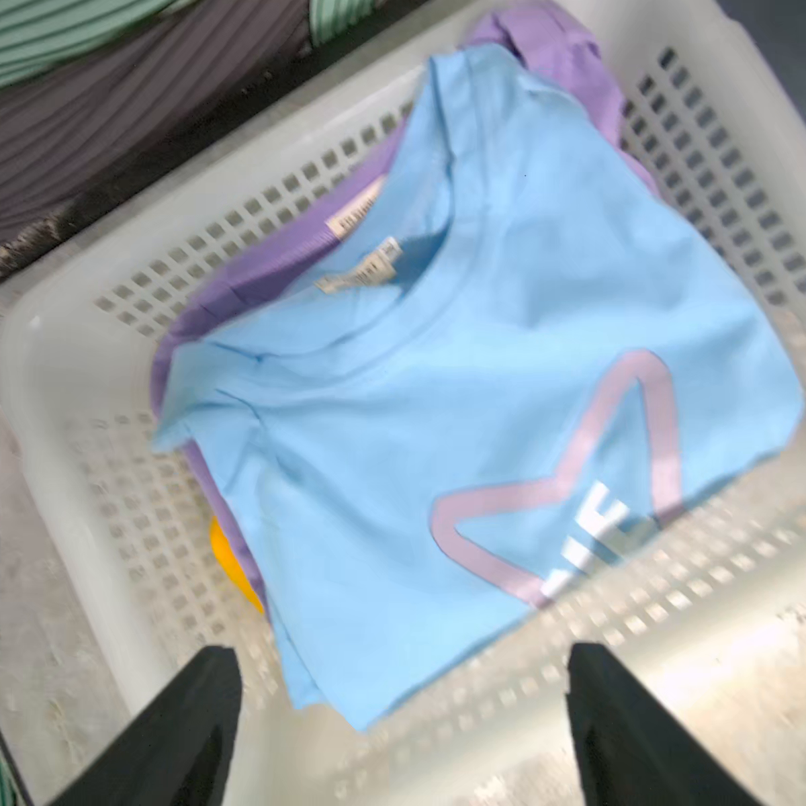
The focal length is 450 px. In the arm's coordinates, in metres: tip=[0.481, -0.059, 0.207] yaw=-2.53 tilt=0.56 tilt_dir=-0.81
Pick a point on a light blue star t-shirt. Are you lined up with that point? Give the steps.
Light blue star t-shirt: pixel (462, 419)
Spot straight below the gripper: (427, 544)
Error right in the image ~ 0.017 m
Error up in the image ~ 0.054 m
Image right, in the arm's axes = (cos(yaw), sin(yaw)) = (cos(-2.53), sin(-2.53)) = (-0.819, -0.574)
Image up, in the arm's axes = (-sin(yaw), cos(yaw)) = (0.574, -0.819)
Move = error right * image right + error up * image up = 0.017 * (-0.819, -0.574) + 0.054 * (0.574, -0.819) = (0.017, -0.054) m
Target = tip + move = (0.481, -0.059) + (0.017, -0.054) = (0.498, -0.113) m
Length of the move = sqrt(0.017**2 + (-0.054)**2) = 0.057 m
Lined up (within 0.02 m)? 0.057 >= 0.02, so no
